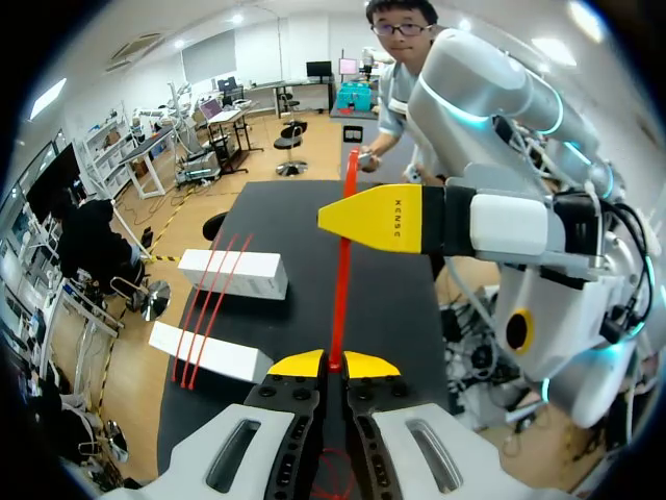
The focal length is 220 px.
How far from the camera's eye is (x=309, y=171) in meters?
2.43

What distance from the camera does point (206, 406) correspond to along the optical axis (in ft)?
1.16

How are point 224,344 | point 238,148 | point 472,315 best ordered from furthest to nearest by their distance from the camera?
point 238,148
point 472,315
point 224,344

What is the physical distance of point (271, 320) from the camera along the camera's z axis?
1.643 ft

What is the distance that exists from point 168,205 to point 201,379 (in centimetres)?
264.2

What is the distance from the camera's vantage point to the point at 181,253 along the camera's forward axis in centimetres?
163.6

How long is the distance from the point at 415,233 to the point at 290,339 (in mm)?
461

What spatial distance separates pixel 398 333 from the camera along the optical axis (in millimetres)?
483

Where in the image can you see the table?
(297,219)

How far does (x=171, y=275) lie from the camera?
4.890 feet

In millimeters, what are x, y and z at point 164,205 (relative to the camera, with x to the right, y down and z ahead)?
(-2179, -658, 2093)

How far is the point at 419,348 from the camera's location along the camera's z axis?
1.505 ft

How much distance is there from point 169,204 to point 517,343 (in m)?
3.08

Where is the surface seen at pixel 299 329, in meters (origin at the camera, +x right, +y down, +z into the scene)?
(-0.090, 0.167, 0.489)

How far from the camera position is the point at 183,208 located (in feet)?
6.63

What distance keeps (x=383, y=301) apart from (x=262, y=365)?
32.1cm

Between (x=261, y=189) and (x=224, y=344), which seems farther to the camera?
(x=261, y=189)

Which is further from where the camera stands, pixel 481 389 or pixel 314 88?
pixel 314 88
